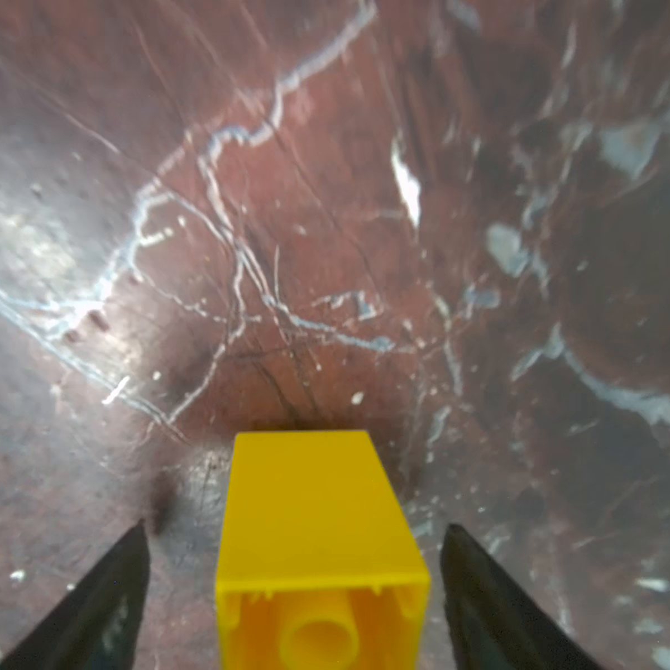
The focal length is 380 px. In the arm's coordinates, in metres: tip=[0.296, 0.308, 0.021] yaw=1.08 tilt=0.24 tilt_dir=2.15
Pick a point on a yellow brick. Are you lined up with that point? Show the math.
Yellow brick: pixel (316, 510)
Where the gripper would land: (291, 517)
Error right in the picture ≈ 0.002 m
Error up in the picture ≈ 0.027 m
Picture right, in the arm's axes = (cos(yaw), sin(yaw)) = (cos(1.08), sin(1.08)) = (0.471, 0.882)
Picture up, in the arm's axes = (-sin(yaw), cos(yaw)) = (-0.882, 0.471)
Move = error right × picture right + error up × picture up = 0.002 × (0.471, 0.882) + 0.027 × (-0.882, 0.471) = (-0.023, 0.014) m
Target = tip + move = (0.296, 0.308) + (-0.023, 0.014) = (0.273, 0.322) m
Distance to move = √((-0.023)² + 0.014²) = 0.027 m
Lined up (within 0.02 m)? 0.027 ≥ 0.02, so no
